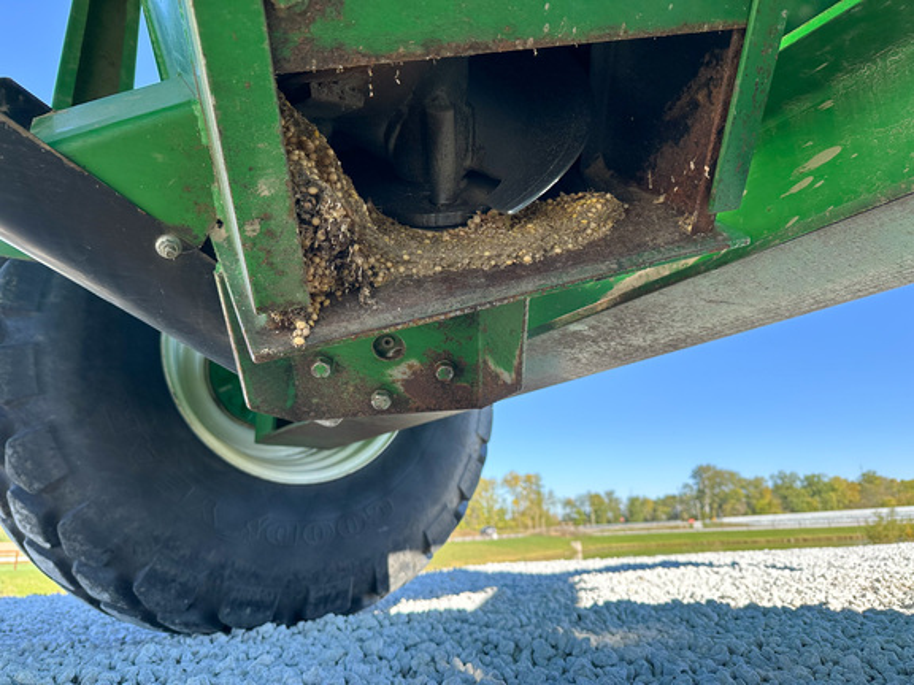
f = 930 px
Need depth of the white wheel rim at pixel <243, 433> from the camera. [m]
3.18
